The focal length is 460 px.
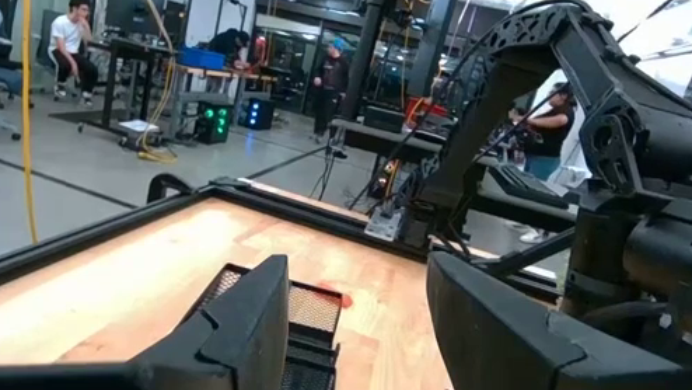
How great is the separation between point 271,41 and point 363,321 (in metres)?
5.07

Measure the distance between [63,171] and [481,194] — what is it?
295.1cm

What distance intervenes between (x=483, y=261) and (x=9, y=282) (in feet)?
2.12

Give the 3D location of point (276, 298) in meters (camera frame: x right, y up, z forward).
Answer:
(-0.013, -0.019, 0.083)

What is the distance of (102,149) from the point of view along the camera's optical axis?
370.7cm

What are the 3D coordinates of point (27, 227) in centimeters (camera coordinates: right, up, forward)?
(-162.0, -16.7, 218.3)

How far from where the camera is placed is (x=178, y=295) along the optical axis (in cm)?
46.6

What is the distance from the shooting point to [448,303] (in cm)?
9.4

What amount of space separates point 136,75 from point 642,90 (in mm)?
4425

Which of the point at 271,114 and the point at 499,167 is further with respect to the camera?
the point at 271,114

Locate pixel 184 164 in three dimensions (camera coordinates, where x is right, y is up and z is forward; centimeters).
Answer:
(-133.9, 24.9, 365.1)

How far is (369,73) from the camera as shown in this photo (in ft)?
4.25

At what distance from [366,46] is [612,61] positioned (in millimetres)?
921

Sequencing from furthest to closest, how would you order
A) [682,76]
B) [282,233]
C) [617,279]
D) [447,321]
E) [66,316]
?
[682,76]
[282,233]
[66,316]
[617,279]
[447,321]

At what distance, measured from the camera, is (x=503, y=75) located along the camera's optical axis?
560 millimetres

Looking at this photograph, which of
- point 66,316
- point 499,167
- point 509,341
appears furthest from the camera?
point 499,167

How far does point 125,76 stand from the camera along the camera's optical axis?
4.33m

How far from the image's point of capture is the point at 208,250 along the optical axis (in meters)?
0.58

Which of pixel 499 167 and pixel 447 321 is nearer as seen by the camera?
pixel 447 321

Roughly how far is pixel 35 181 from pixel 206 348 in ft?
10.94

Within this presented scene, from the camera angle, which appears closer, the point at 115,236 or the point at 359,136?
the point at 115,236

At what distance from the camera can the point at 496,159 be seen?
4.086ft

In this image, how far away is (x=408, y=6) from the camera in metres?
1.35
